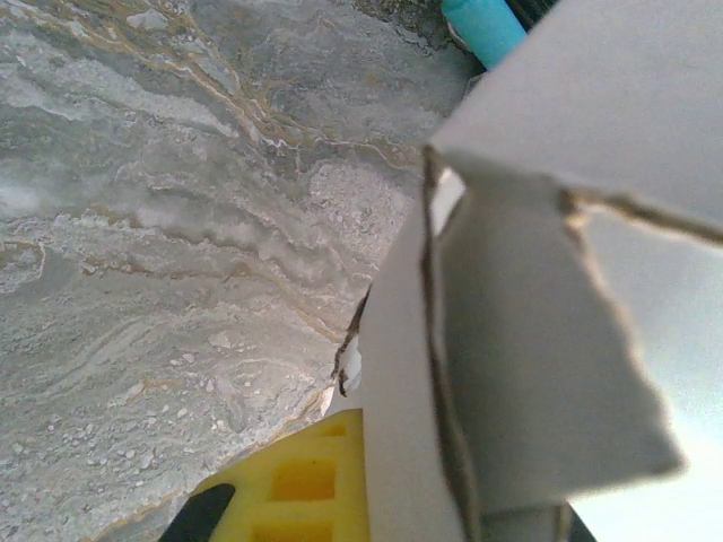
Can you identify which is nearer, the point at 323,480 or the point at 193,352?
the point at 323,480

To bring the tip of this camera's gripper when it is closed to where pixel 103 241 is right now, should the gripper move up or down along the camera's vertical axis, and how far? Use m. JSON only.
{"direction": "up", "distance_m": 0.047}

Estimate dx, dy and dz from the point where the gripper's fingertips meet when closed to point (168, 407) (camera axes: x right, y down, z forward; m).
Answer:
(-0.087, 0.024, 0.098)

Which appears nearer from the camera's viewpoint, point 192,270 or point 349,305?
point 192,270

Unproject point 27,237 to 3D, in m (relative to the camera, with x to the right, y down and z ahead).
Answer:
(-0.125, -0.012, 0.161)

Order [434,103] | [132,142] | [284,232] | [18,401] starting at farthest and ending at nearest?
1. [434,103]
2. [284,232]
3. [132,142]
4. [18,401]

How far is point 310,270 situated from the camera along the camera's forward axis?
23.8 centimetres

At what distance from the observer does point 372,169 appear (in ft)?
0.874

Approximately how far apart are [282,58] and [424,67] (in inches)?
4.32

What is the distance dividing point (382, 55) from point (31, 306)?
0.227 m

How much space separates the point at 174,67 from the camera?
0.195 meters

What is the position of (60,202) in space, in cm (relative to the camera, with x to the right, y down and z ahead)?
(-11.7, -2.6, 16.8)

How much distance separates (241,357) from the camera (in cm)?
21.2

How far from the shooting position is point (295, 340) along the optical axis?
0.760 feet

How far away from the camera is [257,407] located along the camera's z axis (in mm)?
217

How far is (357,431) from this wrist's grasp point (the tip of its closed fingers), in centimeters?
1.7

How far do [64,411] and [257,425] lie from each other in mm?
82

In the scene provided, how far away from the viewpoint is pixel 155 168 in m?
0.189

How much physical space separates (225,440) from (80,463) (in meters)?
0.058

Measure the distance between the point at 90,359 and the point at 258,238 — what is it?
88 mm

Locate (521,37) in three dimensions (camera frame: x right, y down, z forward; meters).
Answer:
(0.103, -0.157, 0.294)

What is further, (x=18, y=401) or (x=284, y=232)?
(x=284, y=232)

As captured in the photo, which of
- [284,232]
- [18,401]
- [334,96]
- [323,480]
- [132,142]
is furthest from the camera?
[334,96]

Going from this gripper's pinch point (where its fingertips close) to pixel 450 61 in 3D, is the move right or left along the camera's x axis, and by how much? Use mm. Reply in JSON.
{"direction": "right", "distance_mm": 58}

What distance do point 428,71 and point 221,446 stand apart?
0.261 m

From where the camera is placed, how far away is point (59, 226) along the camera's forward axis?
0.549 feet

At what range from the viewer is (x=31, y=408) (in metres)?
0.161
